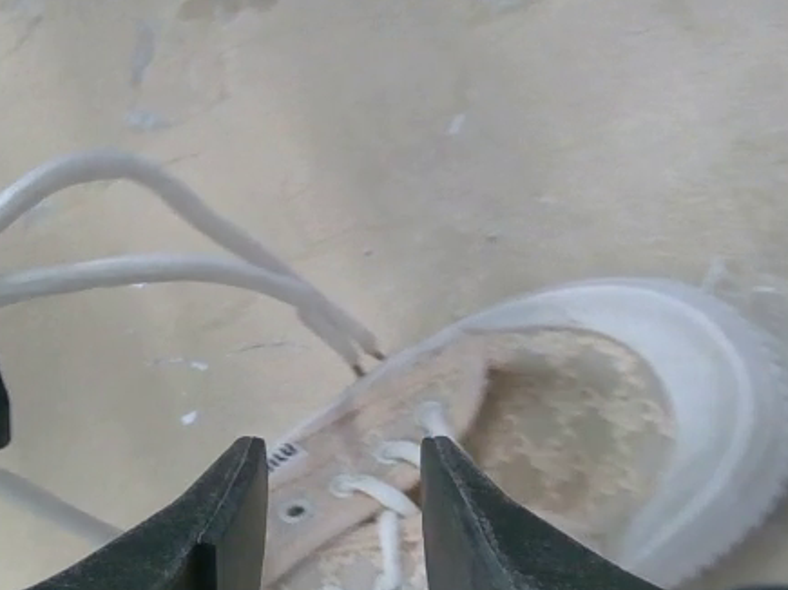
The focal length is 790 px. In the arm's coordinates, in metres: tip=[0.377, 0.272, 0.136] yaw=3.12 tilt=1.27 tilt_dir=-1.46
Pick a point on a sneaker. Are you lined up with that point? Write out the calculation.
Sneaker: pixel (604, 391)
Where the gripper would land if lowered vertically: (488, 534)
Gap right in the image ~ 0.043 m
Gap up in the image ~ 0.029 m
Image right, in the arm's axes = (cos(yaw), sin(yaw)) = (cos(3.12), sin(3.12)) = (-1.000, 0.022)
Image up, in the arm's axes = (-sin(yaw), cos(yaw)) = (-0.022, -1.000)
Move = gap right * image right + gap up * image up = 0.043 * (-1.000, 0.022) + 0.029 * (-0.022, -1.000) = (-0.044, -0.028) m
Target = tip + move = (0.377, 0.272) + (-0.044, -0.028) = (0.333, 0.244) m
Length of the move = sqrt((-0.044)**2 + (-0.028)**2) = 0.052 m
Lined up (within 0.02 m)? 0.052 >= 0.02, so no
